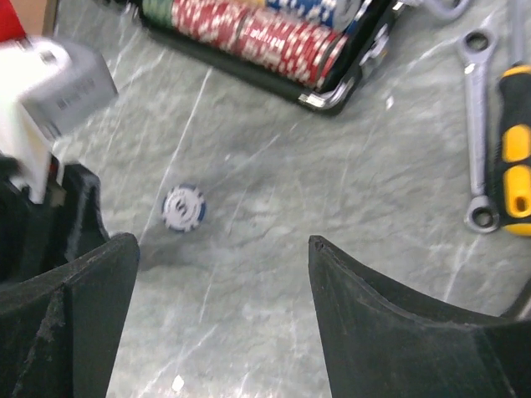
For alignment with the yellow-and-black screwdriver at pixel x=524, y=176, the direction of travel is right.
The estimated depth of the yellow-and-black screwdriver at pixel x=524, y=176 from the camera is 0.200m.
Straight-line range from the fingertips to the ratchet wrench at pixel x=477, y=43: 0.233m.
